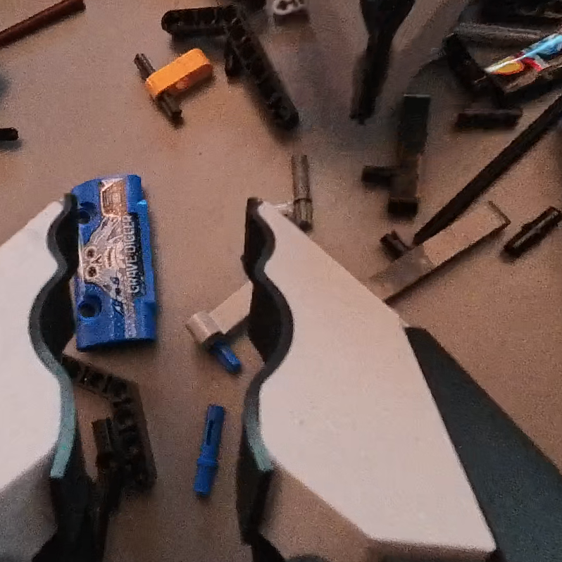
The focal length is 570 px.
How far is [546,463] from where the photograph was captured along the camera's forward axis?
0.261 ft

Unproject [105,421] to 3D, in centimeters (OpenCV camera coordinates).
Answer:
(-5.2, 4.1, 15.8)

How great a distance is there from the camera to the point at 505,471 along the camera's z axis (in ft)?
0.254

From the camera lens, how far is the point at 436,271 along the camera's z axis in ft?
0.567

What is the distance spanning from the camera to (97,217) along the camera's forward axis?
6.90 inches

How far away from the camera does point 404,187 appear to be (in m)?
0.174

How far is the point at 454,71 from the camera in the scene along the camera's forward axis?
0.615 feet

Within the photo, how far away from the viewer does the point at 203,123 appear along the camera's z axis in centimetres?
19.3

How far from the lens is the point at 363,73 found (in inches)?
6.16

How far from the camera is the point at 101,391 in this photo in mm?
161
